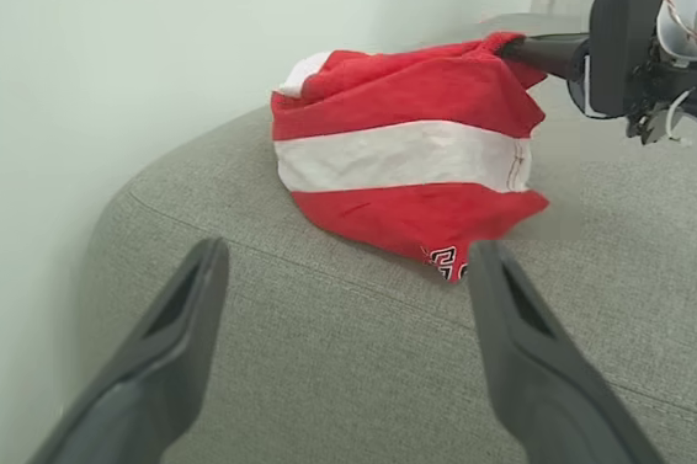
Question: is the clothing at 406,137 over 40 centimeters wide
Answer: No.

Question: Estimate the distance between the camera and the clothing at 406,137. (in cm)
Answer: 34.7

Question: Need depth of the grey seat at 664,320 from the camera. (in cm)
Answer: 33.1

